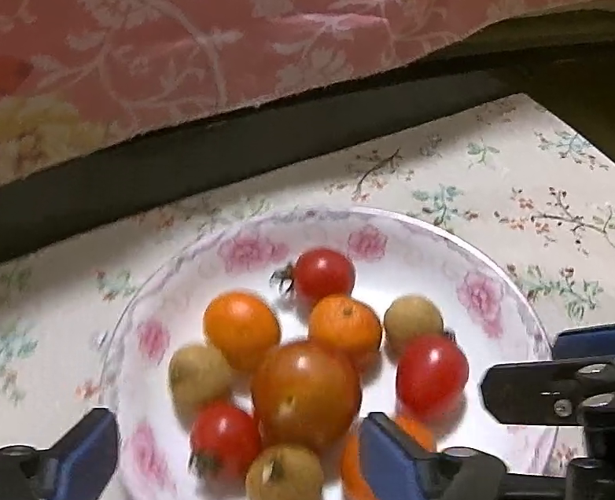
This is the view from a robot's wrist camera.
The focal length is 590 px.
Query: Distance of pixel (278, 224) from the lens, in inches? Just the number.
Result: 10.9
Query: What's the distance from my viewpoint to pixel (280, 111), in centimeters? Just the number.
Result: 32.4
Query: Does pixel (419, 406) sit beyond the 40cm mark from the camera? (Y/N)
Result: N
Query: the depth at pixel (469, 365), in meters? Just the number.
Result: 0.224
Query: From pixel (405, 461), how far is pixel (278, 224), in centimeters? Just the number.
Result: 18.0
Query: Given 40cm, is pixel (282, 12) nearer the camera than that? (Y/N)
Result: Y
